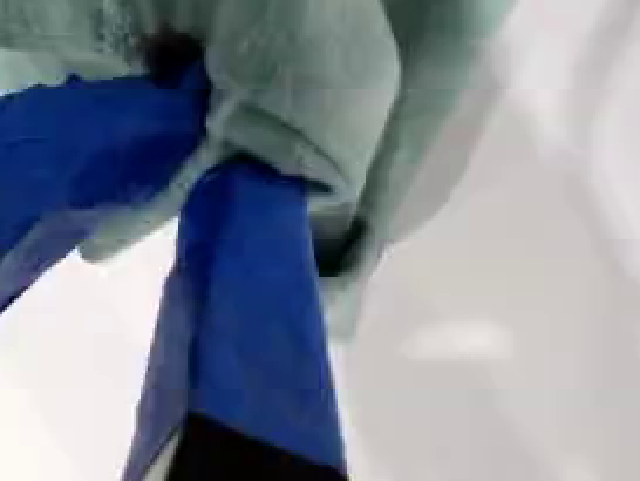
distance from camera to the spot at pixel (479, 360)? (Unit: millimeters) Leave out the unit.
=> 252
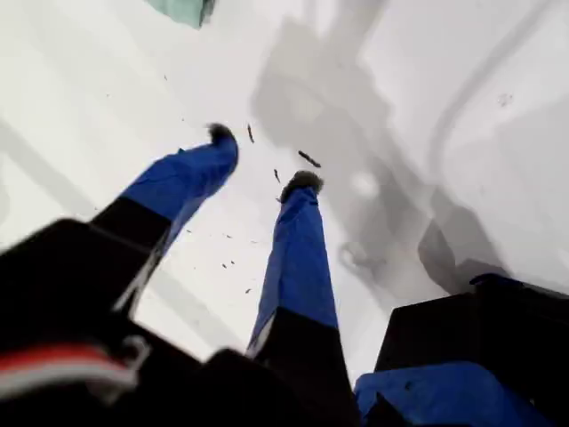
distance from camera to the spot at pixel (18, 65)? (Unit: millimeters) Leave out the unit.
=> 316
